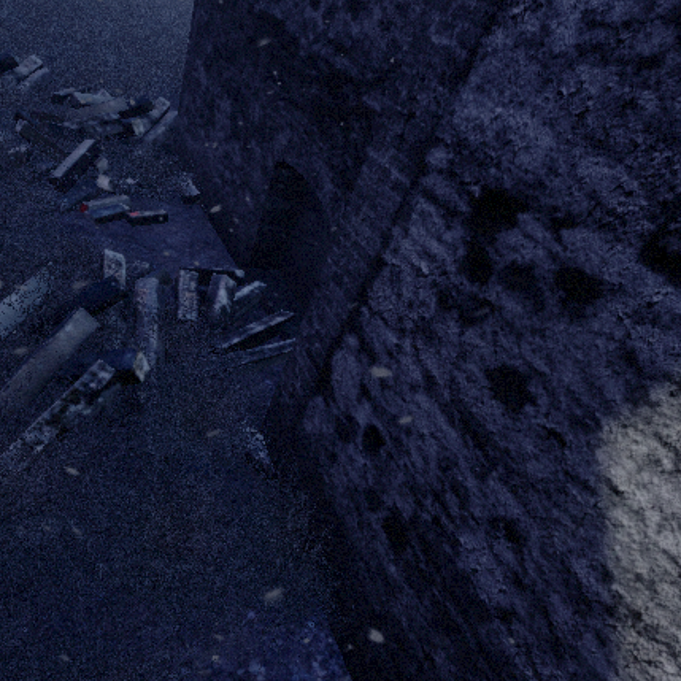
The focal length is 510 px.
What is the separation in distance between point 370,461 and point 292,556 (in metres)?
0.90

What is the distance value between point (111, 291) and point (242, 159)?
280 centimetres

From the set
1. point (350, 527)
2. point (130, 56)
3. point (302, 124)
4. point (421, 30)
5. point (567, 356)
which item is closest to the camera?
point (567, 356)

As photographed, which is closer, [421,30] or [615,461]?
[615,461]

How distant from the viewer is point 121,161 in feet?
22.2

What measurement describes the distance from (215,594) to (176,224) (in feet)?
16.5

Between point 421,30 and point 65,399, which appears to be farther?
point 65,399

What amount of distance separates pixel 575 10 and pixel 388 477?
6.40 feet

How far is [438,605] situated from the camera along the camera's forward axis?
2.24 meters

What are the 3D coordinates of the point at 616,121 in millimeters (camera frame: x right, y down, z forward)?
(827, -648, 1755)

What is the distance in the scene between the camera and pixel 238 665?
8.46 ft

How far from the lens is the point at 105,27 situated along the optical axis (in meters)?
12.4

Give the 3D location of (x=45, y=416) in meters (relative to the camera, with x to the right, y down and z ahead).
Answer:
(-1.80, 0.47, 2.87)

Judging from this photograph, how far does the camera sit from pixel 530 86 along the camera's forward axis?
202 centimetres

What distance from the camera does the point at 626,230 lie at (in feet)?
5.59

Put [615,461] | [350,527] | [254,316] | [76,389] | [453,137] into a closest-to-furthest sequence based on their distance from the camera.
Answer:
[615,461] < [453,137] < [350,527] < [76,389] < [254,316]

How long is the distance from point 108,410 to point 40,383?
0.49m

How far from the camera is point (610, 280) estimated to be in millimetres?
1729

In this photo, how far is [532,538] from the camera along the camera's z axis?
188cm

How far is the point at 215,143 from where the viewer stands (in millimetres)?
6680

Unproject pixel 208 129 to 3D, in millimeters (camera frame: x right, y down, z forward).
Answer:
(-1749, -2685, 6845)

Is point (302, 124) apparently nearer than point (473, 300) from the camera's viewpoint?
No

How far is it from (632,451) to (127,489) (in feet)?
8.54
